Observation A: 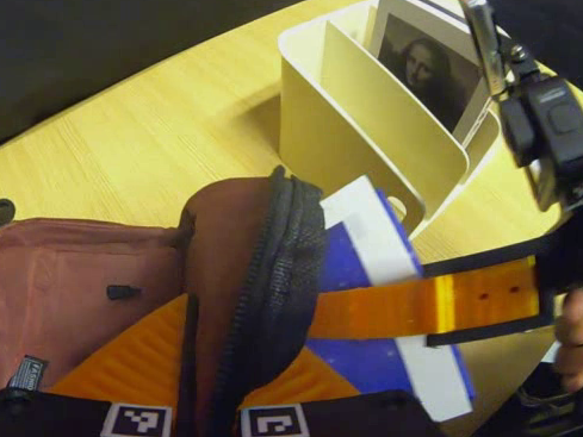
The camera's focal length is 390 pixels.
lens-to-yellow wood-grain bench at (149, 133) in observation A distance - 51 cm
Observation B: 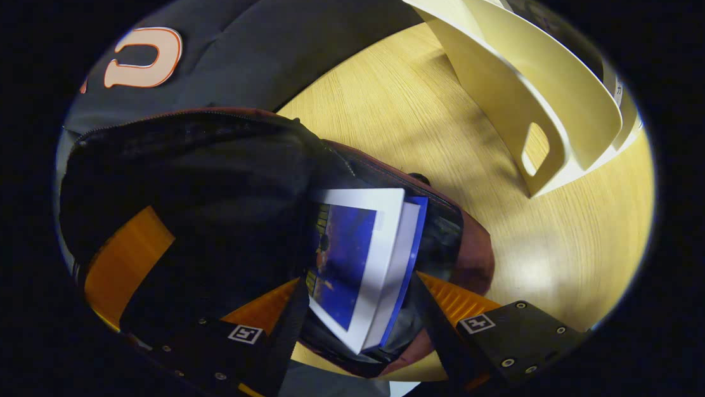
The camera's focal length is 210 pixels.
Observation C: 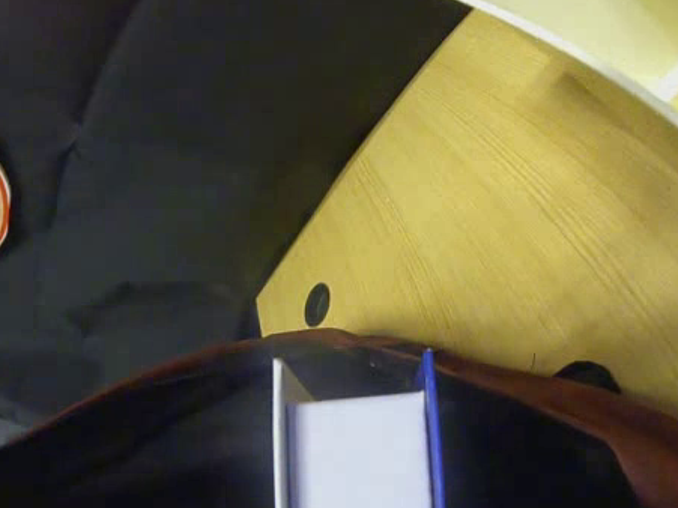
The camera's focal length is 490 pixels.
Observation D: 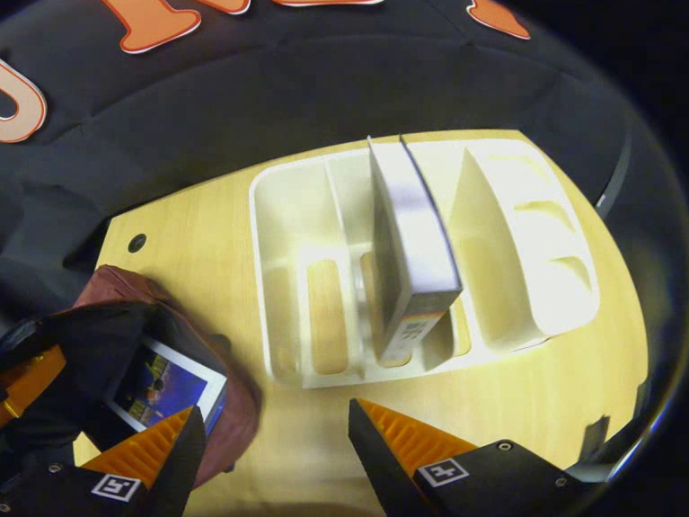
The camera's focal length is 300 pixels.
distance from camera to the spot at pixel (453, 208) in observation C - 42 cm
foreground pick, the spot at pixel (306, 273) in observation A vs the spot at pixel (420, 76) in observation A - the spot at pixel (306, 273) in observation A
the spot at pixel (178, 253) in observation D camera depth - 49 cm
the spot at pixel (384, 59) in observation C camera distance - 48 cm
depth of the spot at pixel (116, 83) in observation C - 39 cm
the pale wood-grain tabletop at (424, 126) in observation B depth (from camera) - 27 cm
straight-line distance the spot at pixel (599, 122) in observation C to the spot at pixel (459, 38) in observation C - 25 cm
